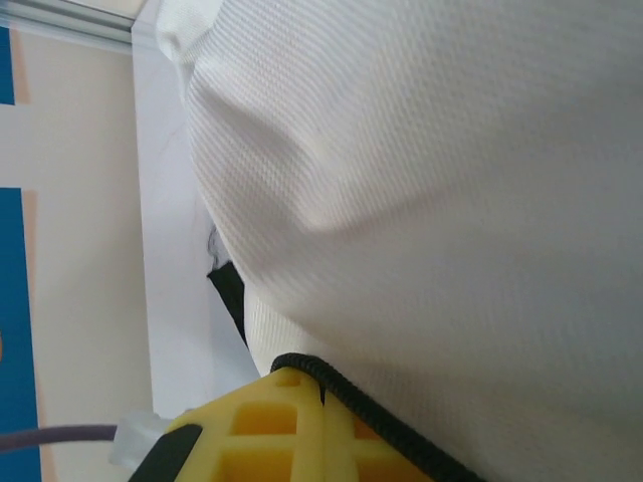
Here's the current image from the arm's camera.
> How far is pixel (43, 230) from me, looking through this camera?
52.8 centimetres
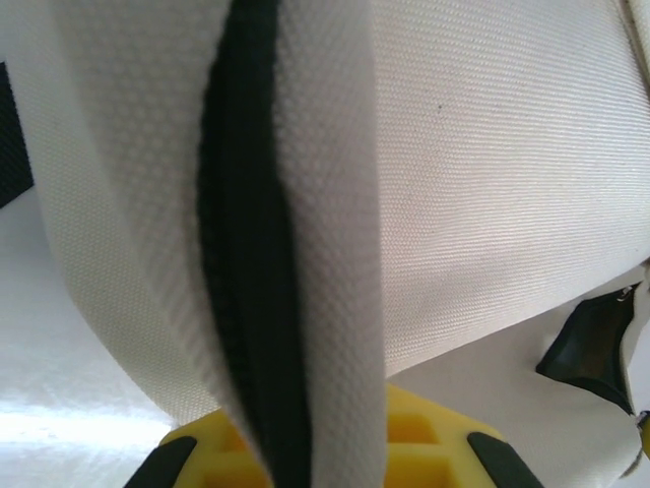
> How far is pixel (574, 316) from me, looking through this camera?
23.4 centimetres
